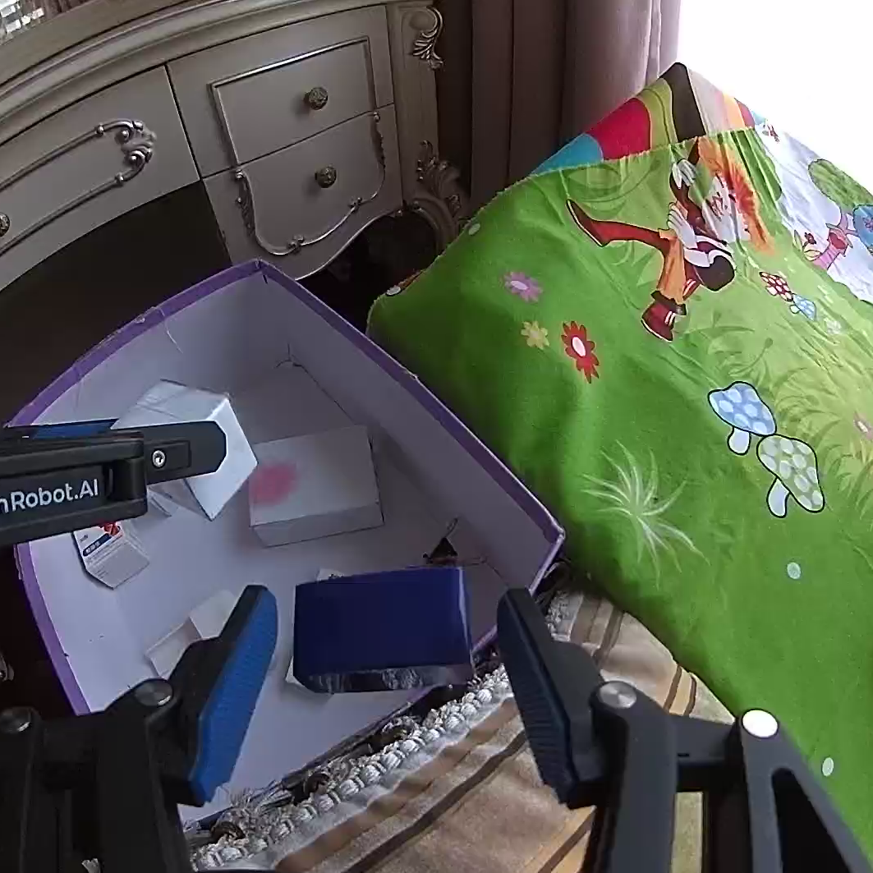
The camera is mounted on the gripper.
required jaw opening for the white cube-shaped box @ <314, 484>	8.8 cm
